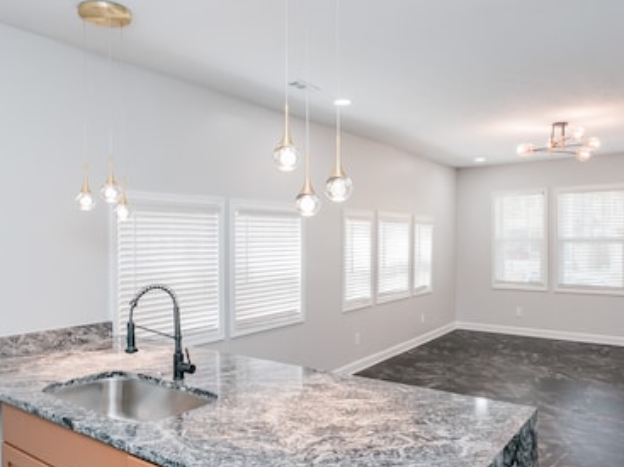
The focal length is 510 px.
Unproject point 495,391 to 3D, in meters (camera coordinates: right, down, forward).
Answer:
(1.81, 1.57, 4.93)

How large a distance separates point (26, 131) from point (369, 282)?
3975 millimetres

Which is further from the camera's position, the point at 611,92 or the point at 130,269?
the point at 611,92

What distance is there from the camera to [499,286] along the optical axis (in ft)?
26.2

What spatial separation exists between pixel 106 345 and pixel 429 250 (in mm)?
5312

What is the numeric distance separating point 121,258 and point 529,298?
254 inches

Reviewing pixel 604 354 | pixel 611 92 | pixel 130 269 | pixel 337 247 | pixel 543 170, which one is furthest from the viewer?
pixel 543 170

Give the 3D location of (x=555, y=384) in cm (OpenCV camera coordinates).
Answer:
(252, 158, 518)

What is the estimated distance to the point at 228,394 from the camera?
198 cm

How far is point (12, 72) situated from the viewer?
2772 mm

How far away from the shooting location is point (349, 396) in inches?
76.8

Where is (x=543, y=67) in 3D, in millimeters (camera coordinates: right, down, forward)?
(1553, -1112, 3444)

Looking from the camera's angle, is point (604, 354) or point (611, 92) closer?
point (611, 92)

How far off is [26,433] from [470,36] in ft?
9.66

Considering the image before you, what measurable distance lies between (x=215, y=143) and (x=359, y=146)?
2.21m

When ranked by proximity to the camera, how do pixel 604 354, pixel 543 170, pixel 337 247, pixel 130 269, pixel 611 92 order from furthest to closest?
pixel 543 170 > pixel 604 354 > pixel 337 247 > pixel 611 92 > pixel 130 269

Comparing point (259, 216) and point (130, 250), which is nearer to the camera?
point (130, 250)

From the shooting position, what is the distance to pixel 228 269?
4008 millimetres

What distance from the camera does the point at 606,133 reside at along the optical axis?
18.4 ft

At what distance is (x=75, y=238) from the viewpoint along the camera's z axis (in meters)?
3.02

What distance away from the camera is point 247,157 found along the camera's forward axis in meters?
4.25

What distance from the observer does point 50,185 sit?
2.91 meters

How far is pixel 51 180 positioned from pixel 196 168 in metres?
1.09
